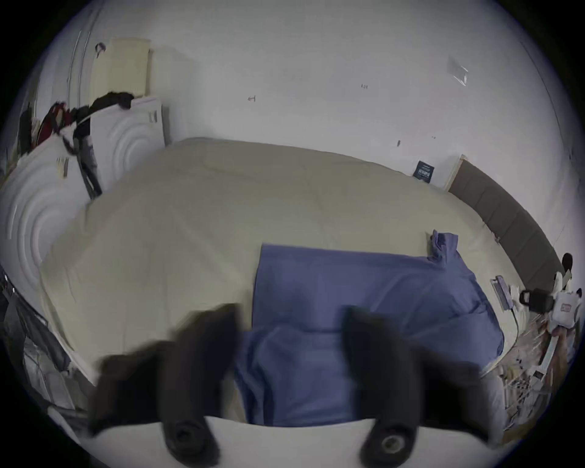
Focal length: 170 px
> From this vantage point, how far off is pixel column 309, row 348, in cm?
It's roughly 20.2 cm from the lens.
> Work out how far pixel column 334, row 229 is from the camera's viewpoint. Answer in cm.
I'd estimate 39.0 cm.
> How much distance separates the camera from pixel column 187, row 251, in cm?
I'd say 28.9 cm.
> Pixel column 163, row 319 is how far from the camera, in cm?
Looks like 19.5 cm.
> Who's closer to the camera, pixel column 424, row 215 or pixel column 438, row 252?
Pixel column 438, row 252 is closer to the camera.
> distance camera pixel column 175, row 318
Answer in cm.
The camera is 20.1 cm from pixel column 175, row 318.
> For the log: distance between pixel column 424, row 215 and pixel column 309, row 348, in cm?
Around 64.3 cm, point to point.
